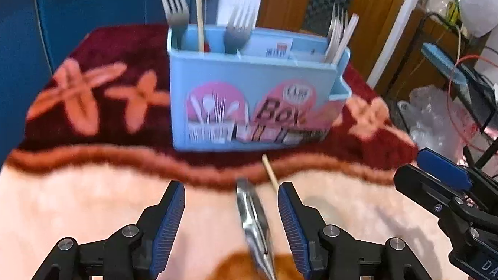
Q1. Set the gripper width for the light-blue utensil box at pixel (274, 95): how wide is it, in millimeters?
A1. 125

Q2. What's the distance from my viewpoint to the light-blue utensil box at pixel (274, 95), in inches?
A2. 7.6

